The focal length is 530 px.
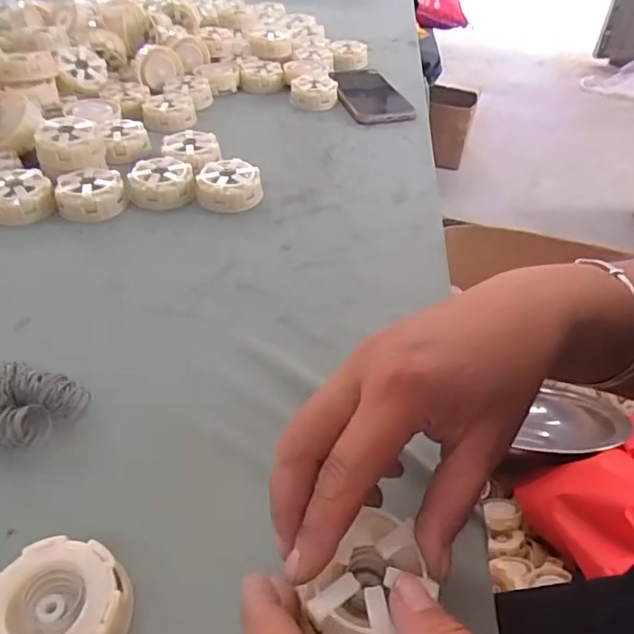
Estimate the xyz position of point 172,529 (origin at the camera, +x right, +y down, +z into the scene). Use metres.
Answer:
(-0.077, 0.113, 0.282)

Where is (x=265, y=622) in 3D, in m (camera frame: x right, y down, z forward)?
(-0.019, 0.115, 0.200)

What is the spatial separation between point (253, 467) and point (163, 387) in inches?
3.29

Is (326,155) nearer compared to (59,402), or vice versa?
(59,402)

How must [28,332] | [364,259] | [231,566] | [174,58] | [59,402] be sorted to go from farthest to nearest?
1. [174,58]
2. [364,259]
3. [28,332]
4. [59,402]
5. [231,566]

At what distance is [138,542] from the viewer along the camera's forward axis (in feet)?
0.91

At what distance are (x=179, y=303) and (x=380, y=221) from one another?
8.11 inches

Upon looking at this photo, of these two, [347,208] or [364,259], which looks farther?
[347,208]

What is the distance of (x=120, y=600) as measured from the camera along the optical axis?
0.768 ft

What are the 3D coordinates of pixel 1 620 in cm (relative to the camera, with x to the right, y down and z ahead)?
(-13.2, 12.7, 22.3)

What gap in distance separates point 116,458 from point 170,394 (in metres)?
0.05

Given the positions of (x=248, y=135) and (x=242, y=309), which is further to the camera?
(x=248, y=135)

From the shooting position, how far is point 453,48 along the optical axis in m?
2.61

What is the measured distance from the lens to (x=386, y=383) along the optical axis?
0.21 m

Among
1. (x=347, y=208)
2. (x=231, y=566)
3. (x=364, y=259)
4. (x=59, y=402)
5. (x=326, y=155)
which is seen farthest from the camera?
(x=326, y=155)

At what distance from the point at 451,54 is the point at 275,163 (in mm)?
2435

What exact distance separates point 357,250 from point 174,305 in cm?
16.6

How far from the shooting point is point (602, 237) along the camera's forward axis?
5.681 feet

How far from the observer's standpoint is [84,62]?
2.003 feet

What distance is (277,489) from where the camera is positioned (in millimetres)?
226

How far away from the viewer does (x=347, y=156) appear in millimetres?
587

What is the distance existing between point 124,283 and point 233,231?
0.376 ft

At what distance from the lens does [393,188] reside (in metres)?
0.54
